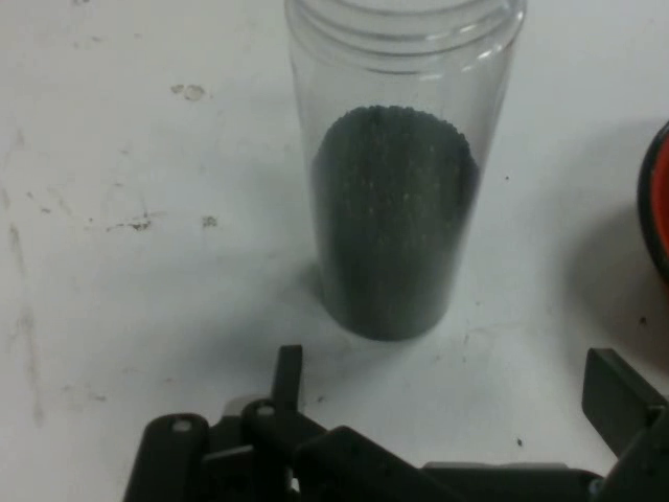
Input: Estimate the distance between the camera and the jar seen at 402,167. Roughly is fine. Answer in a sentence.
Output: The jar seen at 402,167 is at a depth of 192 mm.
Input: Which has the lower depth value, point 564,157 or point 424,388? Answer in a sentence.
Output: When point 564,157 and point 424,388 are compared by distance to the camera, the closer is point 424,388.
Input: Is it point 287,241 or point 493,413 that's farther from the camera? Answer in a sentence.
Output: Between point 287,241 and point 493,413, the one lying at greater depth is point 287,241.
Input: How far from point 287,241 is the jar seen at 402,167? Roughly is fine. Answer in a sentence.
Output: Measured point to point, the jar seen at 402,167 and point 287,241 are 141 mm apart.
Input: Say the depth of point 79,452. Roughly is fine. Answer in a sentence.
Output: Relative to the camera, point 79,452 sits at a depth of 272 mm.
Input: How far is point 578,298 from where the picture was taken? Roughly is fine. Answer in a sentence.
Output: From the lens, point 578,298 is about 300 mm away.
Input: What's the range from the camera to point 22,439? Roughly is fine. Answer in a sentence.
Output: Seen from the camera, point 22,439 lies at a depth of 276 mm.
